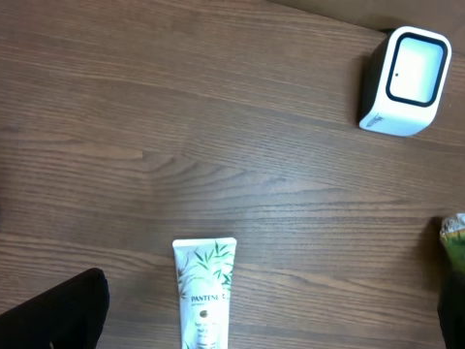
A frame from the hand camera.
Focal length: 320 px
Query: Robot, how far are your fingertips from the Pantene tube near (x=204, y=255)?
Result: About 30.6 cm.
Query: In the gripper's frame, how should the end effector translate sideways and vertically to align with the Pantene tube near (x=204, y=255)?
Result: 7.8 cm to the left and 18.4 cm down.
